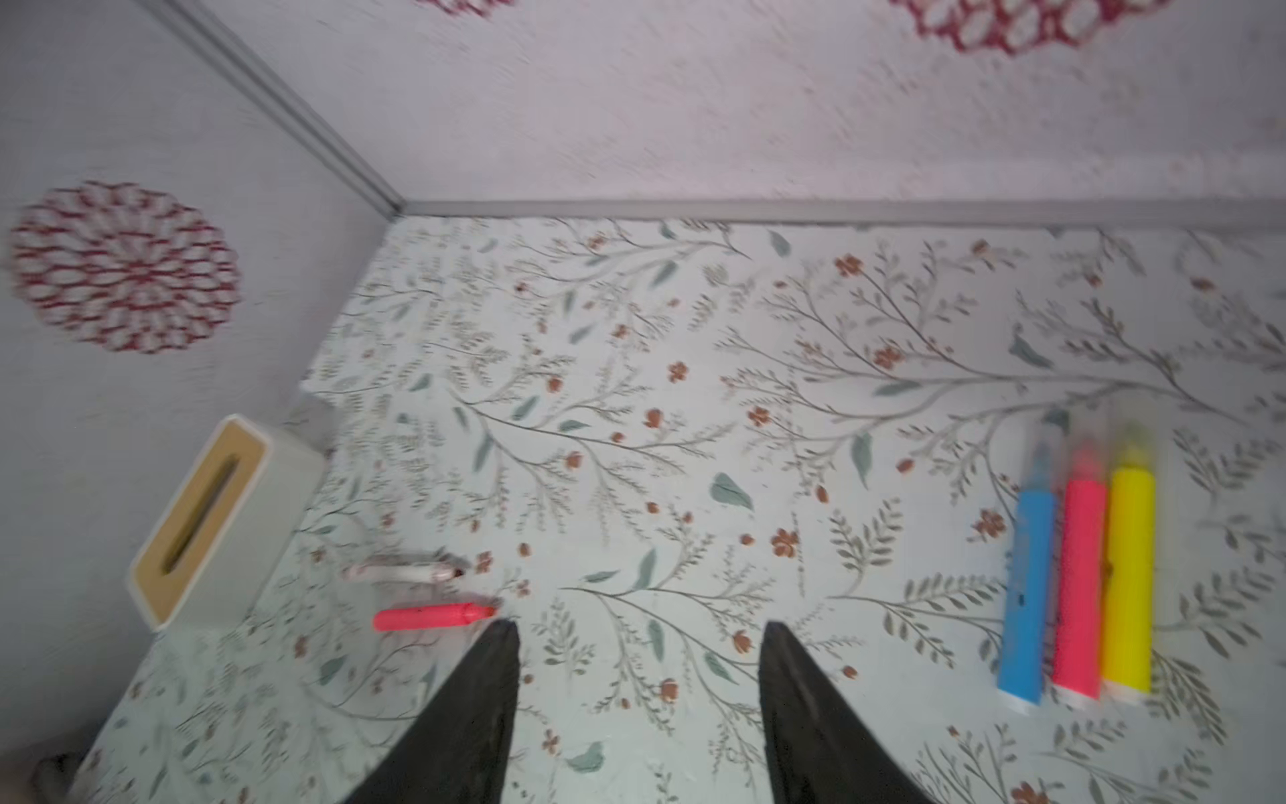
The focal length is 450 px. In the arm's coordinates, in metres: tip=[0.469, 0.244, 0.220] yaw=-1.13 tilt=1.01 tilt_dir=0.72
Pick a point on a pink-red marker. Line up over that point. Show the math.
Pink-red marker: at (449, 615)
Spot straight below the gripper: (778, 641)
Gap right in the image ≈ -0.241 m
Gap up in the image ≈ 0.019 m
Image right, in the arm's axes = (cos(yaw), sin(yaw)) = (cos(-1.13), sin(-1.13)) = (0.427, -0.904)
Image up, in the arm's axes = (-sin(yaw), cos(yaw)) = (0.904, 0.427)
Move = gap right × image right + gap up × image up = -0.241 × (0.427, -0.904) + 0.019 × (0.904, 0.427) = (-0.086, 0.226) m
Goal = tip + move = (0.469, 0.244) + (-0.086, 0.226) = (0.383, 0.470) m
Length of the move = √((-0.086)² + 0.226²) = 0.242 m
Already lined up (within 0.02 m)? 0.242 ≥ 0.02, so no
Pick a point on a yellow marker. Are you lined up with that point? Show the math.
Yellow marker: at (1132, 504)
Spot straight below the gripper: (778, 641)
Gap right in the image ≈ 0.174 m
Gap up in the image ≈ 0.053 m
Image right, in the arm's axes = (cos(yaw), sin(yaw)) = (cos(-1.13), sin(-1.13)) = (0.427, -0.904)
Image up, in the arm's axes = (-sin(yaw), cos(yaw)) = (0.904, 0.427)
Move = gap right × image right + gap up × image up = 0.174 × (0.427, -0.904) + 0.053 × (0.904, 0.427) = (0.122, -0.135) m
Goal = tip + move = (0.469, 0.244) + (0.122, -0.135) = (0.591, 0.109) m
Length of the move = √(0.122² + (-0.135)²) = 0.182 m
Lined up (within 0.02 m)? 0.182 ≥ 0.02, so no
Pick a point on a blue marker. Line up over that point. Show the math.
Blue marker: at (1033, 514)
Spot straight below the gripper: (778, 641)
Gap right in the image ≈ 0.136 m
Gap up in the image ≈ 0.052 m
Image right, in the arm's axes = (cos(yaw), sin(yaw)) = (cos(-1.13), sin(-1.13)) = (0.427, -0.904)
Image up, in the arm's axes = (-sin(yaw), cos(yaw)) = (0.904, 0.427)
Move = gap right × image right + gap up × image up = 0.136 × (0.427, -0.904) + 0.052 × (0.904, 0.427) = (0.105, -0.101) m
Goal = tip + move = (0.469, 0.244) + (0.105, -0.101) = (0.574, 0.143) m
Length of the move = √(0.105² + (-0.101)²) = 0.146 m
Already lined up (within 0.02 m)? 0.146 ≥ 0.02, so no
